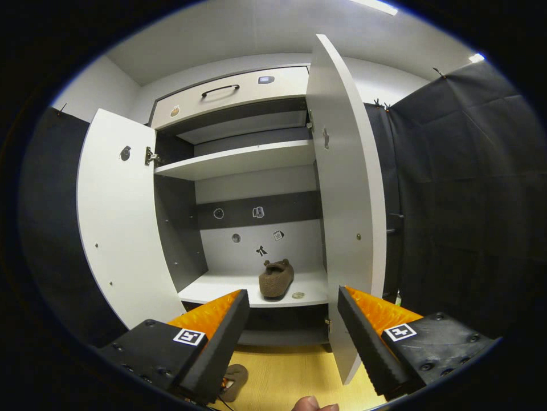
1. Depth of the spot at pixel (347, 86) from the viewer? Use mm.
145 mm
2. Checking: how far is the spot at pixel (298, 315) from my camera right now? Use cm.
58.4 cm
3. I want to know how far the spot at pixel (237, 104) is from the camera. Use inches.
16.2 in
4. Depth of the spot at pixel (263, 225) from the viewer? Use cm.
70.8 cm
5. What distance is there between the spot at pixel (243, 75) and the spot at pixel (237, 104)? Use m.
0.128 m
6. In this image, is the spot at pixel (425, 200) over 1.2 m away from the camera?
no
